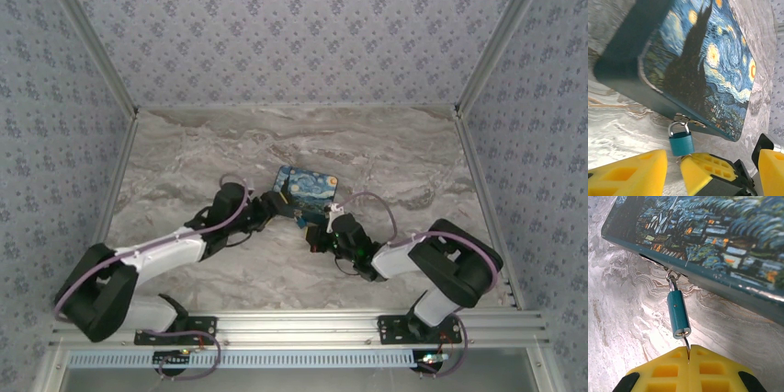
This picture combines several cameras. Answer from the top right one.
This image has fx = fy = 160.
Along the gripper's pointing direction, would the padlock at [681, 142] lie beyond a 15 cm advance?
nope
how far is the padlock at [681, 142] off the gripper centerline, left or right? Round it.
3 cm left
